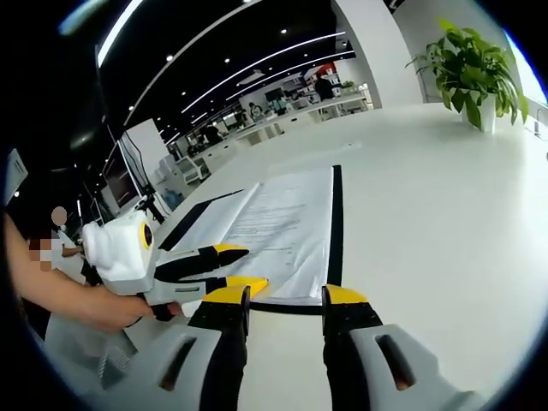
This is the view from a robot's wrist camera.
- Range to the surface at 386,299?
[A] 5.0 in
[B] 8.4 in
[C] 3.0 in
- A
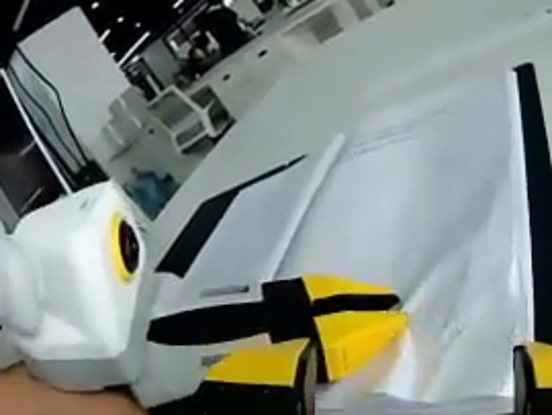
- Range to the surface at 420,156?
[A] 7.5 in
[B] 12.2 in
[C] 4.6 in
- B
